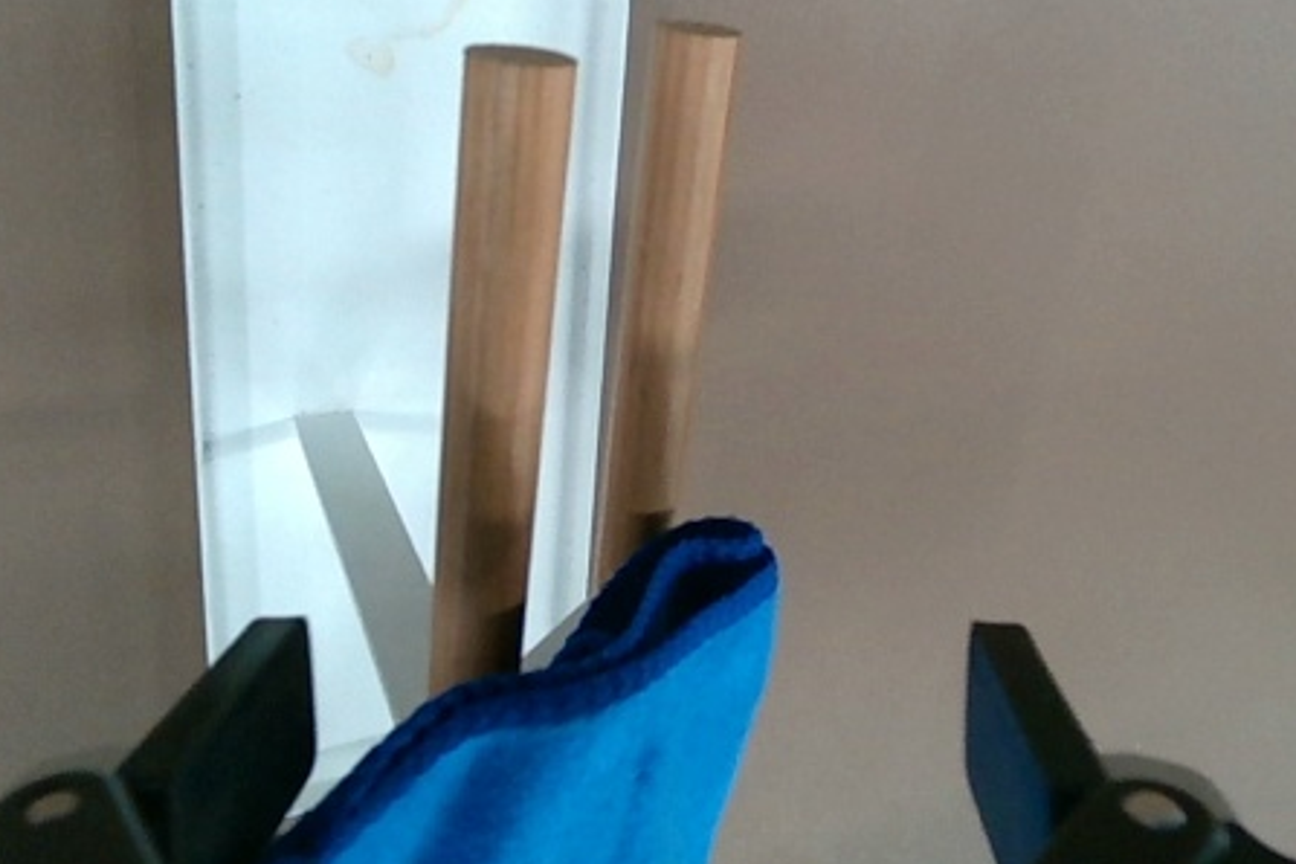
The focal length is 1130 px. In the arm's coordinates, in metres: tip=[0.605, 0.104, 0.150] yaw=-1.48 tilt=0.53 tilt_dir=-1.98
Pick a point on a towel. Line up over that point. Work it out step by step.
Towel: at (537, 807)
Spot straight below the gripper: (640, 692)
Offset right in the image ~ -0.020 m
Offset up in the image ~ 0.000 m
Image right, in the arm's axes = (cos(yaw), sin(yaw)) = (cos(-1.48), sin(-1.48)) = (0.091, -0.996)
Image up, in the arm's axes = (-sin(yaw), cos(yaw)) = (0.996, 0.091)
Move = offset right * image right + offset up * image up = -0.020 * (0.091, -0.996) + 0.000 * (0.996, 0.091) = (-0.002, 0.020) m
New position = tip + move = (0.605, 0.104) + (-0.002, 0.020) = (0.603, 0.124) m
Length of the move = sqrt((-0.002)**2 + 0.020**2) = 0.02010 m
Lined up before moving (within 0.02 m)? 0.02010 >= 0.02, so no
